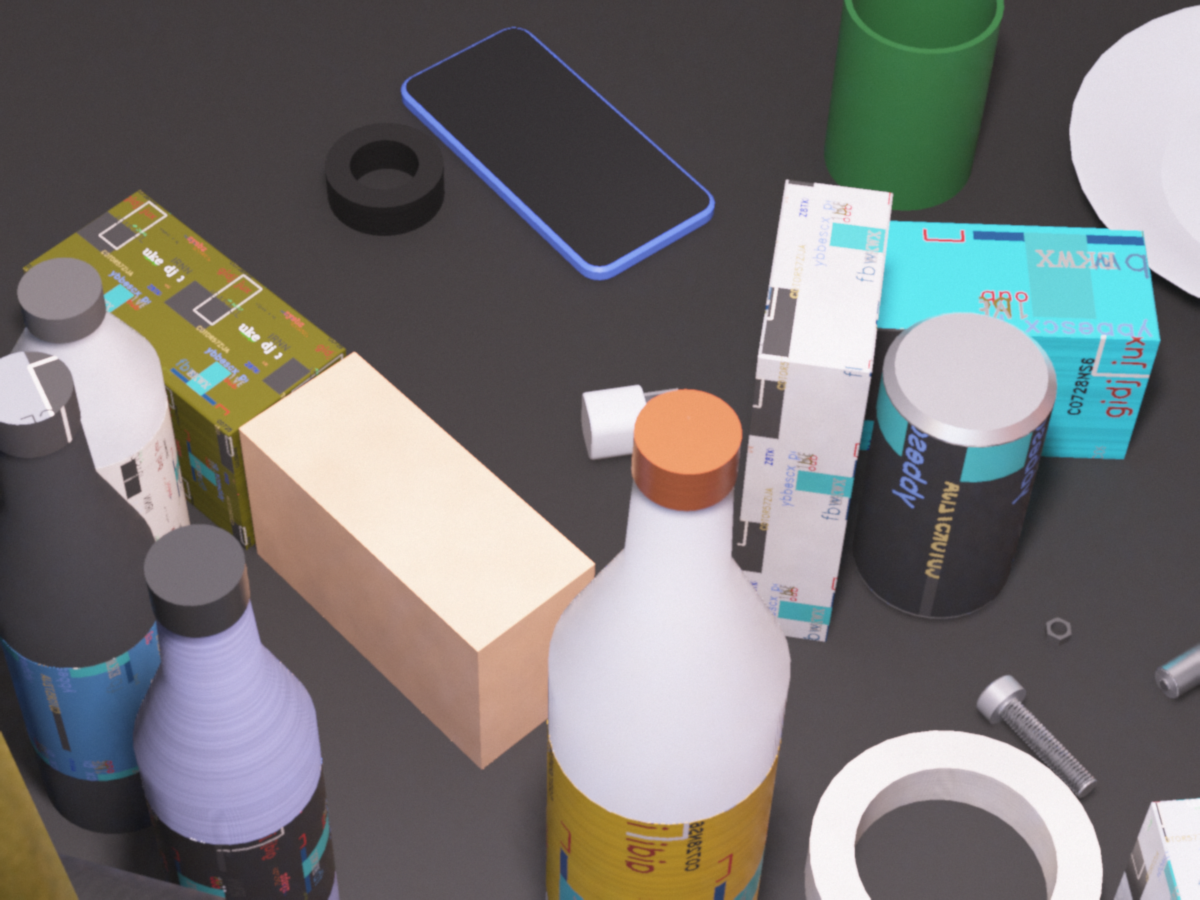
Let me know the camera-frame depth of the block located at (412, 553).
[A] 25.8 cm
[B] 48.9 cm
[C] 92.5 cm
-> [C] 92.5 cm
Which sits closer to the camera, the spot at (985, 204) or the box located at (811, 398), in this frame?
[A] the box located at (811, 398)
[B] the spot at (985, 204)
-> [A] the box located at (811, 398)
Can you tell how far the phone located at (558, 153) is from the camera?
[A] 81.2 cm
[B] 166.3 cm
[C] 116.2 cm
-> [C] 116.2 cm
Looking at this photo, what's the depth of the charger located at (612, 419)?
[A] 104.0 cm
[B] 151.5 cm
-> [A] 104.0 cm
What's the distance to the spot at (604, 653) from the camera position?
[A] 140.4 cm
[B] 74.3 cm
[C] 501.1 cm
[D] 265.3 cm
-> [B] 74.3 cm
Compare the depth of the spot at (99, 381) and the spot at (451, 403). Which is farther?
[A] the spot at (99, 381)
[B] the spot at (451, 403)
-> [B] the spot at (451, 403)
